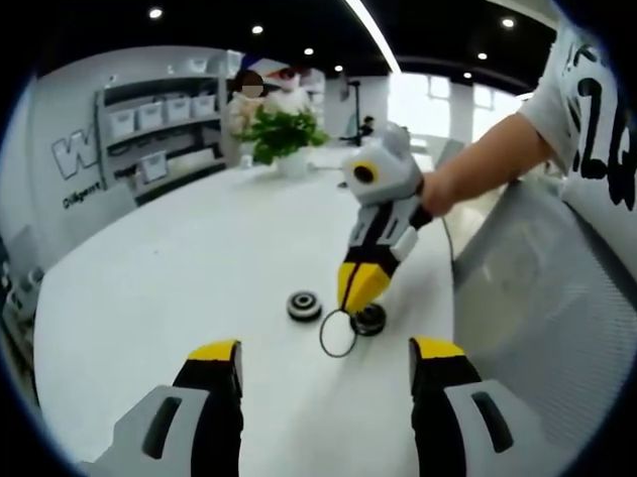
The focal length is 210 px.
(1) How far does the spot at pixel column 224, row 164 lie from the point of view of this shot? Report lengths in cm. No need to be exact.
Solution: 252
(2) How far does the spot at pixel column 381, row 393 lie from the point of view of this shot? Report lengths in cm. No need to be exact.
Solution: 16
(3) How far does the spot at pixel column 363, row 389 lie from the point of view of this shot? Report lengths in cm. No need to be exact.
Solution: 17
(4) How far does the spot at pixel column 439, row 118 lie from the point of view of this shot? Report lengths in cm. No need to be exact.
Solution: 370
(5) How far does the spot at pixel column 289, row 179 lie from the point of view of this shot? Report lengths in cm. No need to be exact.
Solution: 86
(6) How far does the spot at pixel column 267, row 391 lie from the point of view of this shot? Report lengths in cm. No need to be exact.
Solution: 17
(7) Say whether the spot at pixel column 500, row 215 is located less than 40 cm from the camera that shot this.
Solution: yes
(8) For the log: distance between the spot at pixel column 267, row 391 and the spot at pixel column 289, row 179? Report lengths in cm. No need to be exact.
Solution: 80
